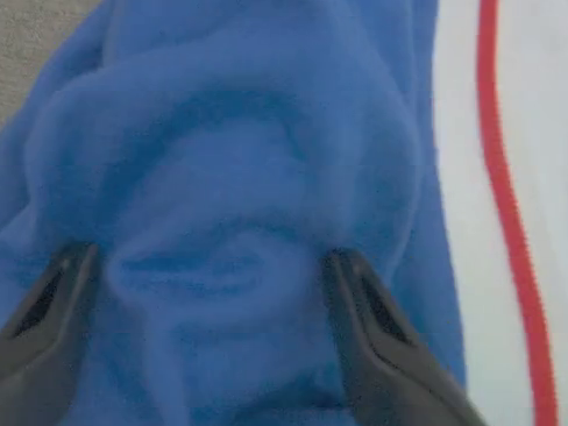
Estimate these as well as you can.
What depth would a depth sensor at the camera report for pixel (135, 355)?
The z-distance from the camera to pixel (135, 355) is 9.7 cm.
I want to know how far pixel (114, 183) is from the camera.
The camera's distance to pixel (114, 183) comes out to 9.9 cm.
What is the distance between the camera and pixel (112, 151)?
Pixel (112, 151) sits 9.6 cm from the camera.
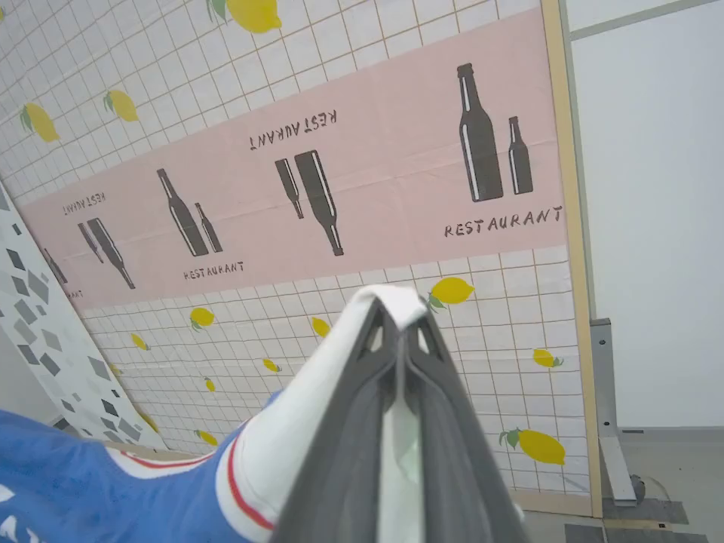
What depth would a depth sensor at the camera report for the wall near (719, 188)?
The z-distance from the camera to the wall near (719, 188) is 56.8 cm.
I want to know how far pixel (127, 83) is from the camera.
The camera's distance to pixel (127, 83) comes out to 69.0 cm.
What is the distance between the camera and pixel (578, 35)?
Pixel (578, 35) sits 56.6 cm from the camera.
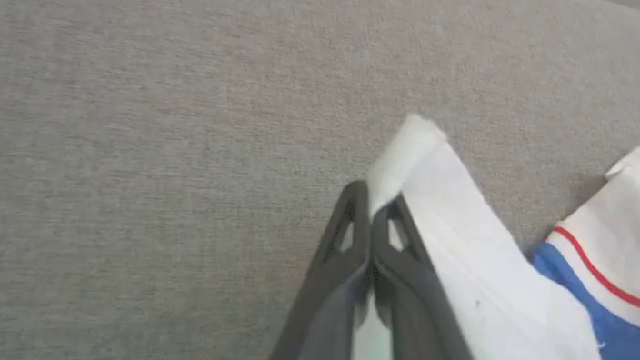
What depth would a depth sensor at the camera report for pixel (116, 98)?
The z-distance from the camera to pixel (116, 98) is 17.6 cm.
I want to know how far pixel (530, 28) is from the camera.
The camera's distance to pixel (530, 28) comes out to 28.4 cm.
What is the distance between the camera and pixel (486, 85)?
Pixel (486, 85) sits 24.3 cm from the camera.
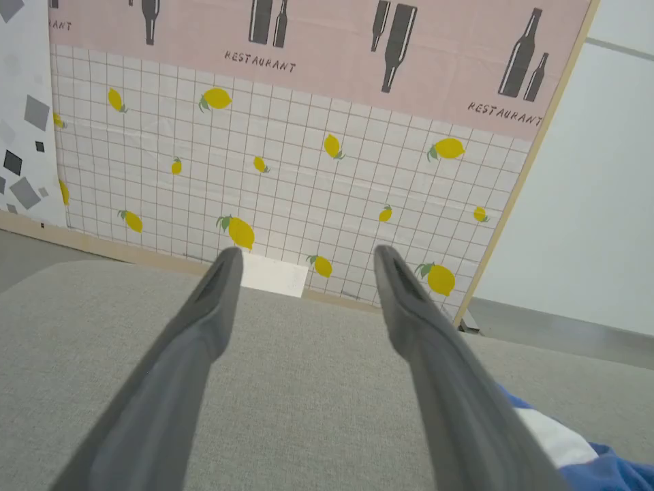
What depth would a depth sensor at the camera report for pixel (345, 425)?
The z-distance from the camera to pixel (345, 425) is 29.6 cm.
I want to know how far pixel (441, 230) is from the camera.
The camera's distance to pixel (441, 230) comes out to 91.6 cm.
What is the distance between the camera and pixel (334, 93)?
Pixel (334, 93) sits 78.6 cm from the camera.
